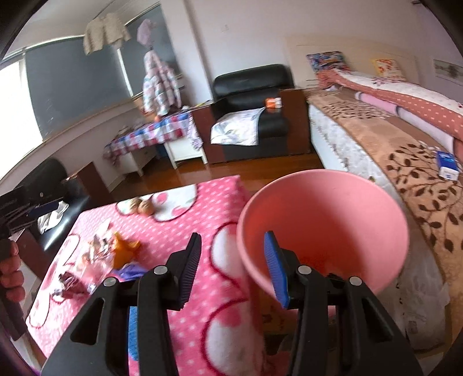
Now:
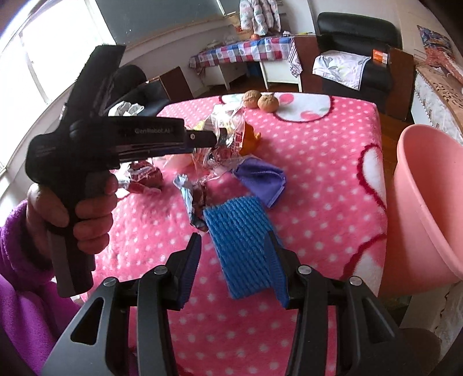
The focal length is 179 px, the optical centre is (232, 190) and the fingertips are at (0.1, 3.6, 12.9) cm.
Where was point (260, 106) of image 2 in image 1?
[141, 212]
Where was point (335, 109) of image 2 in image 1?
[200, 197]
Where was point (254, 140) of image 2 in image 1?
[132, 249]
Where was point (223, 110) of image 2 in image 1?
[109, 224]
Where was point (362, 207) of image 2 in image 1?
[210, 285]
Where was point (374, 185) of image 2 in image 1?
[220, 263]
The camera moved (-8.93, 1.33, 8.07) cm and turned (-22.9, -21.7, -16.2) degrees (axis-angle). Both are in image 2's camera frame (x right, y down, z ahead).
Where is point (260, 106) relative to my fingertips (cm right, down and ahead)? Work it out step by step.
Match in image 1: (141, 212)
Lens distortion: too large to triangulate
Depth by eye ≈ 28.9 cm
Right of the camera ≈ 4.9 cm
Down from the camera ≈ -14.8 cm
From the fingertips = (right, down, depth) - fingertips = (4.9, -14.8, 28.9) - (0.1, 3.6, 12.9) = (4.8, -18.4, 16.0) cm
If I closed now, would that point be between the fingertips? no
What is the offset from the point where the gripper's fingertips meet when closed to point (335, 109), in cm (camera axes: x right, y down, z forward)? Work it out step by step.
Match in image 1: (200, 197)
Lens distortion: too large to triangulate
Depth by eye ≈ 24.0 cm
Right of the camera ≈ 17.2 cm
Down from the camera ≈ -13.6 cm
From the fingertips = (right, down, depth) - fingertips = (17.2, -13.6, 24.0) - (0.1, 3.6, 12.9) = (17.1, -17.2, 11.1) cm
If I closed now, would that point be between the fingertips? no
